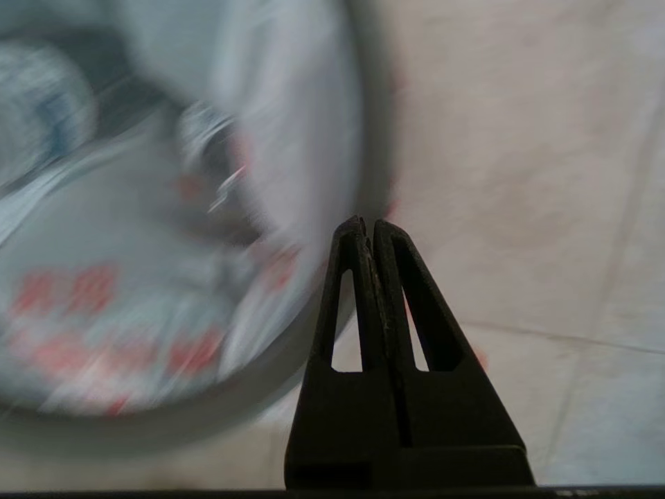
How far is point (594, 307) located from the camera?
42.7 cm

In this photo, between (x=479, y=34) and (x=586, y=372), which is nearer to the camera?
(x=479, y=34)

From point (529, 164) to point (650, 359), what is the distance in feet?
0.78

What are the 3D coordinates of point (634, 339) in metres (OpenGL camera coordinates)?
(0.297, -0.089, -0.431)

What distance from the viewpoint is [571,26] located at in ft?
1.15

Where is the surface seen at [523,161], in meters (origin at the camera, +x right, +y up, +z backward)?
(0.169, 0.078, -0.392)

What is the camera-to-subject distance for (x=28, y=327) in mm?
171

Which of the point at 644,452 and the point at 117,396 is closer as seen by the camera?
the point at 117,396

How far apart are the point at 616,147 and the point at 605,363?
215 mm

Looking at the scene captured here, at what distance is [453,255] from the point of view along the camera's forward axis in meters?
0.43

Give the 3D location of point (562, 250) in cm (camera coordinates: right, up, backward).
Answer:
(21.6, -0.1, -41.5)

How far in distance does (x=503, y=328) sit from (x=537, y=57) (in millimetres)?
251

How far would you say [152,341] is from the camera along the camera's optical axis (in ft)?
0.56

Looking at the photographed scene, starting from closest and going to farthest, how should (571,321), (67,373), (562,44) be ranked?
1. (67,373)
2. (562,44)
3. (571,321)

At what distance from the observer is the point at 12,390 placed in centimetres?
16.9

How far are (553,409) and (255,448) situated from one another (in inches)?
13.09

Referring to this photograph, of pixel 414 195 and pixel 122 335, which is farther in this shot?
pixel 414 195

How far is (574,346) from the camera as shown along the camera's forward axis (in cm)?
44.2

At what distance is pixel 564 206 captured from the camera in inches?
15.80

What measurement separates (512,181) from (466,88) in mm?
93

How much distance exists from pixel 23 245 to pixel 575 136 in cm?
40.1

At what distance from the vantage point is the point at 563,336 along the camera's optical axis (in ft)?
1.44

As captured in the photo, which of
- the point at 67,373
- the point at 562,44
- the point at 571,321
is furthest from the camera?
the point at 571,321
